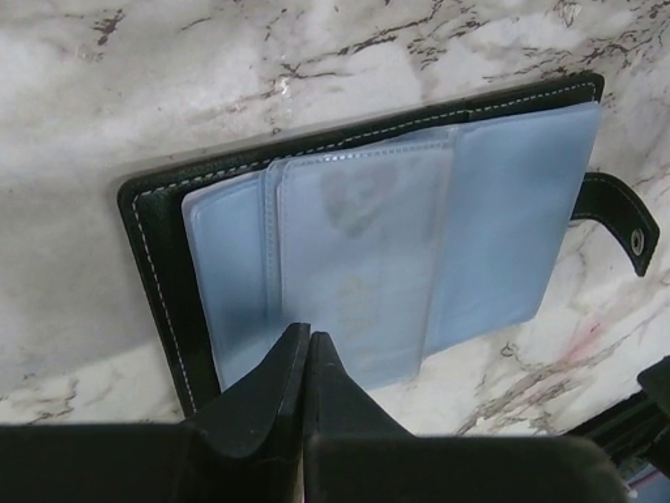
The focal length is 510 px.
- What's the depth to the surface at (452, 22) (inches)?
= 5.6
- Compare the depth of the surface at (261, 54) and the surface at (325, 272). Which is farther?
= surface at (325, 272)
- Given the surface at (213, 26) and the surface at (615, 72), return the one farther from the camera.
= surface at (615, 72)
